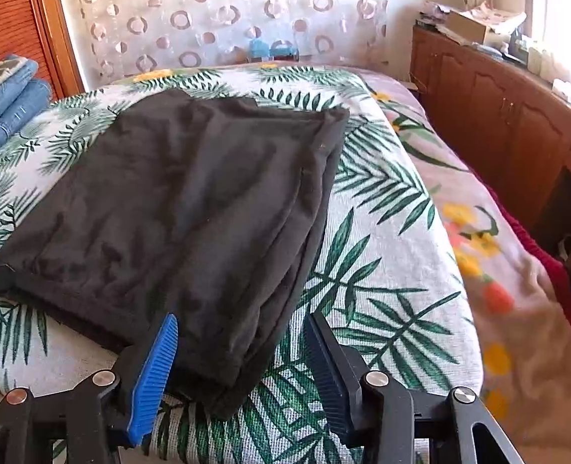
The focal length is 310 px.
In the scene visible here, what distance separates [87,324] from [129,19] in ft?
7.59

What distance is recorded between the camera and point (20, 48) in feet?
2.52

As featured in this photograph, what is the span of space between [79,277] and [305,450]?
145 mm

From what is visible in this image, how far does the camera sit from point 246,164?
215 mm

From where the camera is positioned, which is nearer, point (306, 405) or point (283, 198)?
point (306, 405)

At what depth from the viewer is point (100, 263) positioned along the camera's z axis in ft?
0.51

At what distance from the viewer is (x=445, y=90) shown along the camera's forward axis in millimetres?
1492

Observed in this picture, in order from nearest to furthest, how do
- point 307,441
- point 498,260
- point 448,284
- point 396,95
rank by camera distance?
point 307,441 < point 448,284 < point 498,260 < point 396,95

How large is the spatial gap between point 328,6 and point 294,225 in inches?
81.30

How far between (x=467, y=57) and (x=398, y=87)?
507 millimetres

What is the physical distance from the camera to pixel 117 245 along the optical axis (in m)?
0.17

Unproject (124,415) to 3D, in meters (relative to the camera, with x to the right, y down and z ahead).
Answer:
(-0.037, 0.044, 0.059)

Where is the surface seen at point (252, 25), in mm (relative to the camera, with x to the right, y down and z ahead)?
(-163, -1350, 1741)

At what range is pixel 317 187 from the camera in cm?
19.5

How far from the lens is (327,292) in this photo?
6.11 inches

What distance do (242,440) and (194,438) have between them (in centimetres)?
2.0

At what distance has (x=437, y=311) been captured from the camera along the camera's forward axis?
0.14m

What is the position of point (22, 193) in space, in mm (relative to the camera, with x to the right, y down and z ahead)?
(-252, -41, 226)

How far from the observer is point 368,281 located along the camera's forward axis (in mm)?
159

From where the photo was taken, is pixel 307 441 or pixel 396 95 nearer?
pixel 307 441

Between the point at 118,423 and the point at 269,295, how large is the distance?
94 mm

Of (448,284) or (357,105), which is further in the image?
(357,105)

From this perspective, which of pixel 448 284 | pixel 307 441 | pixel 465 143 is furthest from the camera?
pixel 465 143
